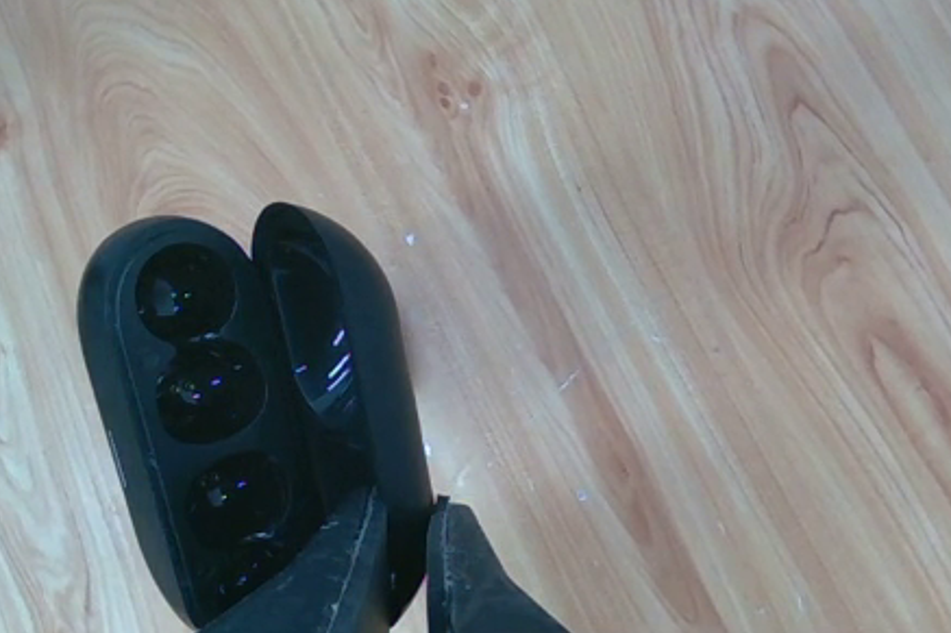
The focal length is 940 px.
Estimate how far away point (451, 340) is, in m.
0.312
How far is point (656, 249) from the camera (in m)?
0.310
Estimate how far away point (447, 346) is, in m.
0.312
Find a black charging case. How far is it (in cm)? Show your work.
Location: (207, 401)
Edges: (112, 448), (409, 391)
Size in pixels = √((409 − 112)² + (448 − 391)²) = 302 px
True size ≈ 4.4 cm
Depth = focal length × true size ÷ size in pixels = 940 × 4.4 ÷ 302 = 13.7 cm
